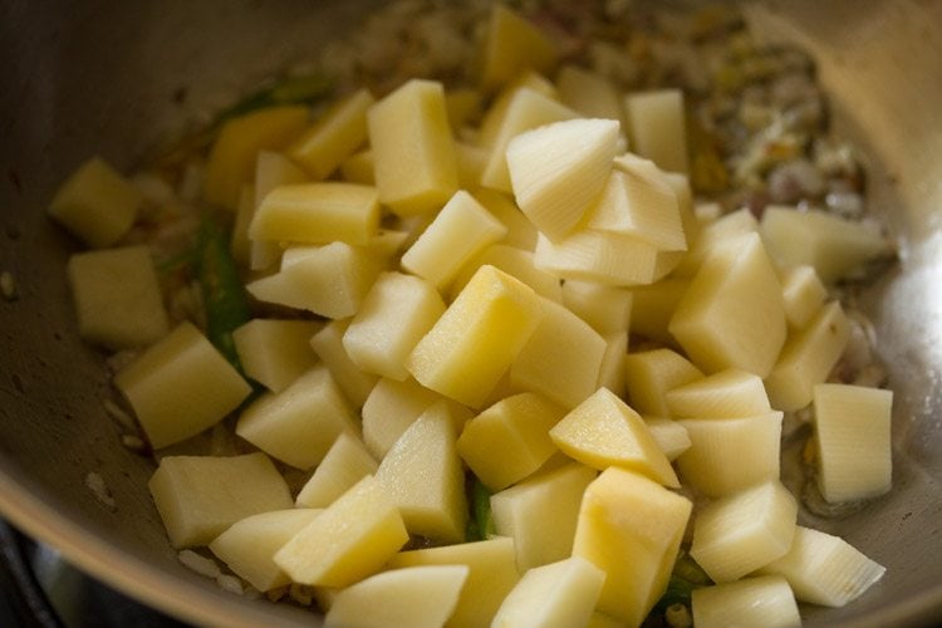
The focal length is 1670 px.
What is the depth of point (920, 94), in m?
0.37
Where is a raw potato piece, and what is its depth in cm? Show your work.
Pixel: (214, 494)
Endpoints: (155, 504), (284, 481)
Size in the image = √((284 - 155)² + (504 - 481)²) = 131 px
Real size ≈ 2.4 cm
Depth = focal length · real size / size in the image = 1670 · 2.4 / 131 = 30.6 cm
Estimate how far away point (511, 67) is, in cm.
37.8
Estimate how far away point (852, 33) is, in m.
0.38
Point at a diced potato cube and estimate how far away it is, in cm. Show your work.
Pixel: (632, 535)
Endpoints: (628, 471), (632, 624)
Size in the image = √((632 - 628)² + (624 - 471)²) = 153 px
Real size ≈ 2.6 cm
Depth = focal length · real size / size in the image = 1670 · 2.6 / 153 = 28.4 cm
